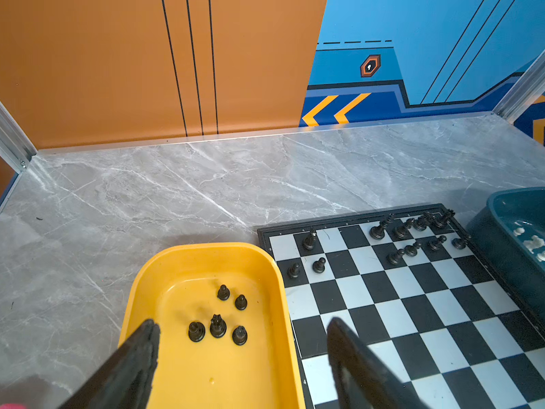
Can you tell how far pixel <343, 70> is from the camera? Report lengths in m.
I'd say 0.512 m.
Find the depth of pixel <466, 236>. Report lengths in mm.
The depth is 385 mm.
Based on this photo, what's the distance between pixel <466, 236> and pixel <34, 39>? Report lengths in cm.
approx 72.7 cm
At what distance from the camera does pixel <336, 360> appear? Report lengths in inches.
Roughly 3.6 in from the viewpoint.
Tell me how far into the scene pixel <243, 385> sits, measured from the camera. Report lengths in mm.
246 mm or so.
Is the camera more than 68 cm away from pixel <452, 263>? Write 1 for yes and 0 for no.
0
